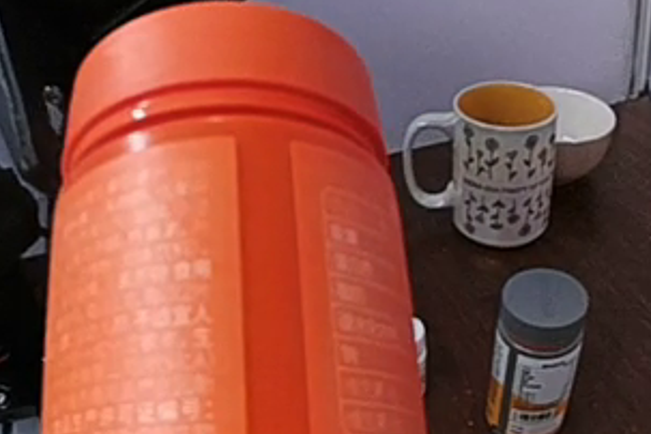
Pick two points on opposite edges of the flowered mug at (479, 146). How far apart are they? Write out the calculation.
Actual size ≈ 13.3 cm
Edges: (479, 84), (479, 241)
Size in the image = 241 − 84 = 157 px
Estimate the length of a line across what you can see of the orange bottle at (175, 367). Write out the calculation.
Actual size ≈ 4.5 cm
Edges: (46, 367), (415, 367)
Size in the image = 415 − 46 = 369 px
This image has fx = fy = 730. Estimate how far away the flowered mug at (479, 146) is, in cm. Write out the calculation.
Distance = focal length × actual size / size in the image = 730 × 13.3 / 157 = 61.8 cm
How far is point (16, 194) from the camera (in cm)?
52.3
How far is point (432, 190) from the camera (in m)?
0.694
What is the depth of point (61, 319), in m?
0.087
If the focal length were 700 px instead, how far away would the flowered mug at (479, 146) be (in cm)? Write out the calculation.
Distance = focal length × actual size / size in the image = 700 × 13.3 / 157 = 59.3 cm
